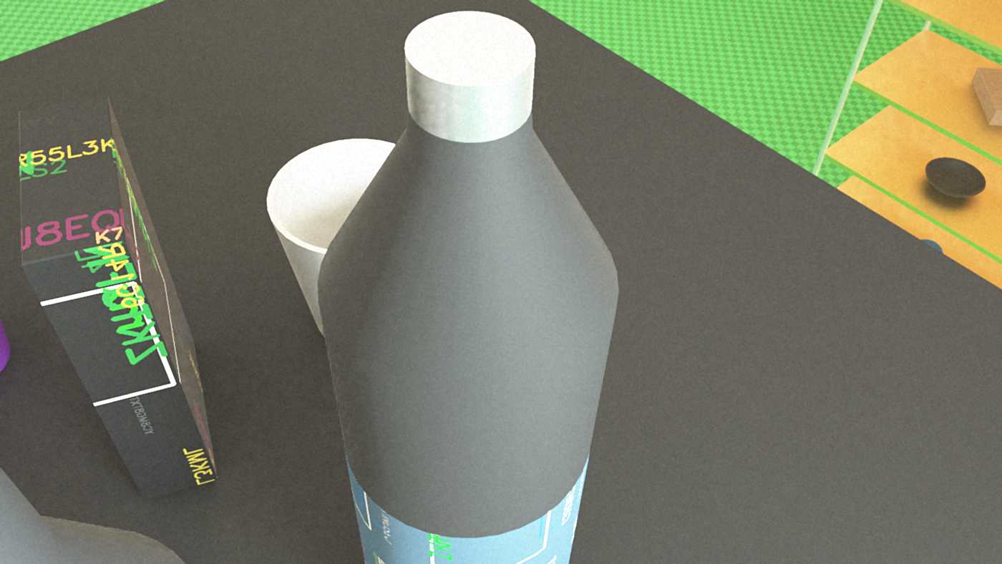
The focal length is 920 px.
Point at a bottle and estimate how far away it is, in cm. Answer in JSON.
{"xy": [467, 317], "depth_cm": 23.3}
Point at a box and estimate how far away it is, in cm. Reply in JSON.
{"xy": [112, 292], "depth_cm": 36.6}
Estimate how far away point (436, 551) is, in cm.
30.7
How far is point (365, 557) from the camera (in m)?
0.37
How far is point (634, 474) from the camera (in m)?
0.49
